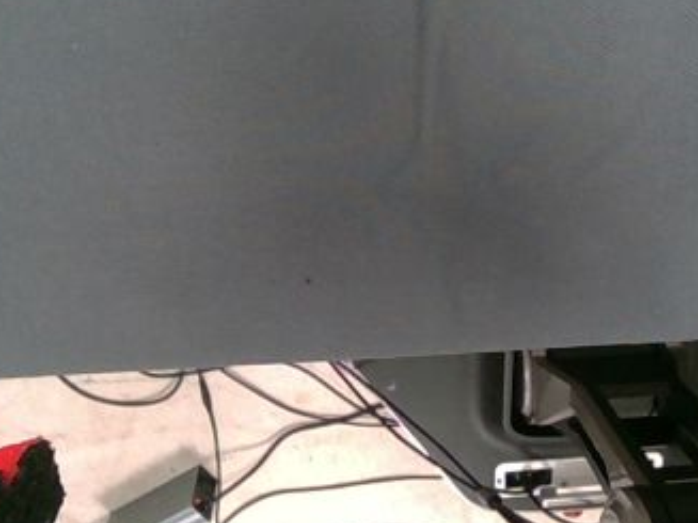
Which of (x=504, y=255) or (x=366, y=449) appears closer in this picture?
(x=504, y=255)

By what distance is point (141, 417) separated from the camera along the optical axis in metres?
1.360

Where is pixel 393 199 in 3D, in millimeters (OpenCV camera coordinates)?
(13, -18, 242)

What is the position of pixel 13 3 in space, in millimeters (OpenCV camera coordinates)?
(-84, -65, 215)

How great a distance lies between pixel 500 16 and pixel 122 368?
15.7 centimetres

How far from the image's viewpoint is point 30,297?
256 mm

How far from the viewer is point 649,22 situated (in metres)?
0.219

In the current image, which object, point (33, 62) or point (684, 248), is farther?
point (684, 248)

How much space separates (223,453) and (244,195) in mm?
1212

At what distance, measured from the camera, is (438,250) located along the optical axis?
251 millimetres

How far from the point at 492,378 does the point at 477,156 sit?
733mm

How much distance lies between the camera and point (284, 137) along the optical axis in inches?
9.17

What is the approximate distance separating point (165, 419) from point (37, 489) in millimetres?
1320

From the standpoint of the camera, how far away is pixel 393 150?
23.5 centimetres

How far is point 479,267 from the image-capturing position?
254 mm

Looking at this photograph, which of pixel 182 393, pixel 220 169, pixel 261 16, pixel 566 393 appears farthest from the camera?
pixel 182 393

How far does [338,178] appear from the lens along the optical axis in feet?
0.784

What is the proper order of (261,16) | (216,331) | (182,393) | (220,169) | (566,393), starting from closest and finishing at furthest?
(261,16)
(220,169)
(216,331)
(566,393)
(182,393)

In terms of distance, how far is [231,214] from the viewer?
0.799 ft

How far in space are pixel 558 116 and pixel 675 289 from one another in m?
0.072

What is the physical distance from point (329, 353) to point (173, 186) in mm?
72

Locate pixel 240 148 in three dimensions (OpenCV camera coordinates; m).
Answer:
(-0.030, -0.031, 0.234)

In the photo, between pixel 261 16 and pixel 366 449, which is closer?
pixel 261 16
